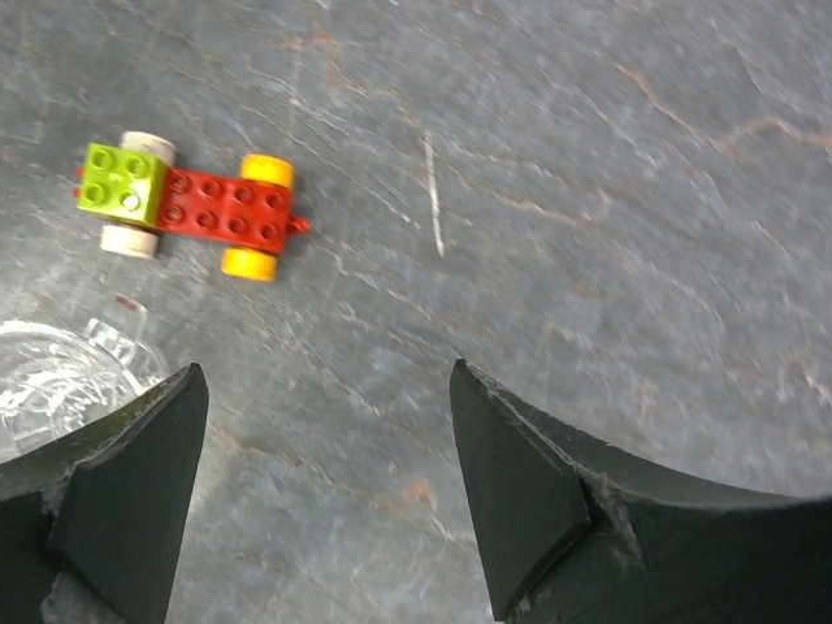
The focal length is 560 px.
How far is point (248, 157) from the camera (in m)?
0.288
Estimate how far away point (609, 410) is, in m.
0.321
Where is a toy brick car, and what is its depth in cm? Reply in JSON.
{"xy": [155, 198], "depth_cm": 27.1}
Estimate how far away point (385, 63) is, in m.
0.314
